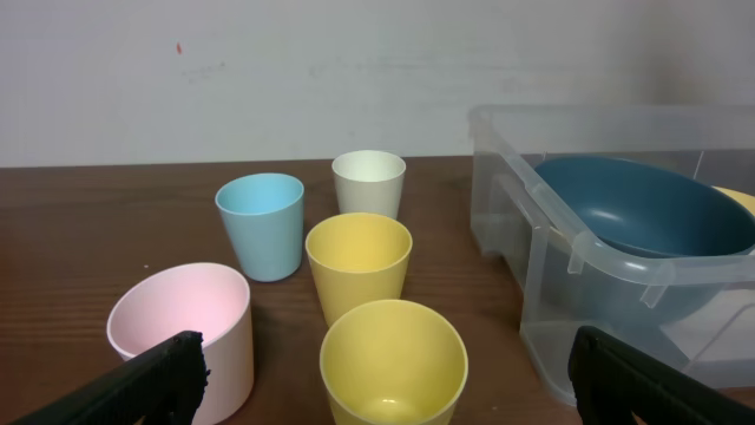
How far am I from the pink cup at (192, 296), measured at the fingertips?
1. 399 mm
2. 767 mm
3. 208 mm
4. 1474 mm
3.
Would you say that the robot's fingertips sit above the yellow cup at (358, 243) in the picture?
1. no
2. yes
1.
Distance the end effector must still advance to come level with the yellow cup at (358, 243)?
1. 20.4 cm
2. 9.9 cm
1.
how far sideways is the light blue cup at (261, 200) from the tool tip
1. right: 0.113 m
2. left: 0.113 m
2.
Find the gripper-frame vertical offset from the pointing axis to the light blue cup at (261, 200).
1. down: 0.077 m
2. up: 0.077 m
1.
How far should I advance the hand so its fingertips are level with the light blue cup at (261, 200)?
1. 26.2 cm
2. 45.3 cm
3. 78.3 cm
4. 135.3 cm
1.
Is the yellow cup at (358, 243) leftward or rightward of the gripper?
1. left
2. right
1.
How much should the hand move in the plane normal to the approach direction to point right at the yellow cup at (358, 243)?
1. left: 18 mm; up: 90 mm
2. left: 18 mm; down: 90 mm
2.
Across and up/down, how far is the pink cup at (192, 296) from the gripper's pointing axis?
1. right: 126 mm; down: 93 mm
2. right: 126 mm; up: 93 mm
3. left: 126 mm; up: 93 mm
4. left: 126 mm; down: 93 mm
4.
